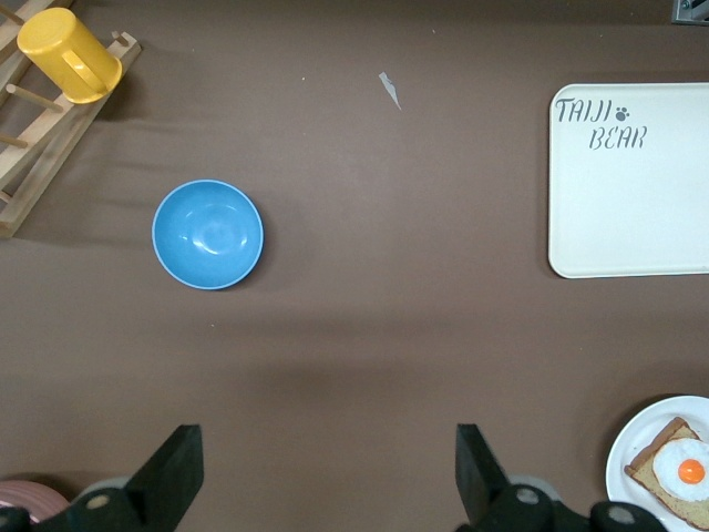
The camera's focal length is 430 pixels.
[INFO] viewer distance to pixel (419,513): 62.5 centimetres
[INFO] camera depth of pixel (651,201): 60.6 centimetres
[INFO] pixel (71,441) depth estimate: 59.4 centimetres
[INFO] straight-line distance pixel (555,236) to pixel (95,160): 63.6 centimetres
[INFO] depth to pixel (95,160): 56.6 centimetres
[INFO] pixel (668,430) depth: 60.9 centimetres
